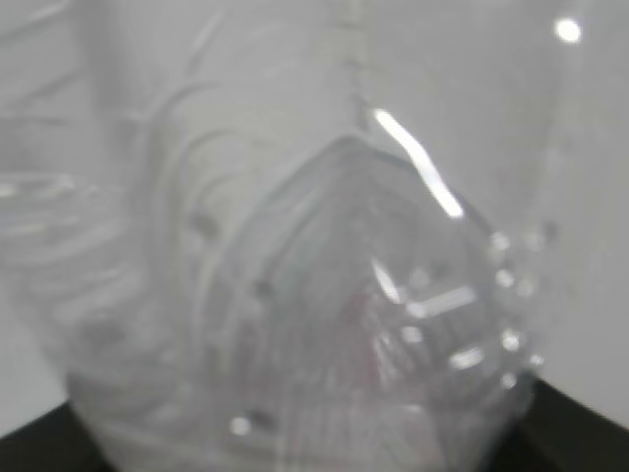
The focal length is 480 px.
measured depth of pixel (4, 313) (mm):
266
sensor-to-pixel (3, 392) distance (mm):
263
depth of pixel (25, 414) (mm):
279
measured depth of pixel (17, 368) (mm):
272
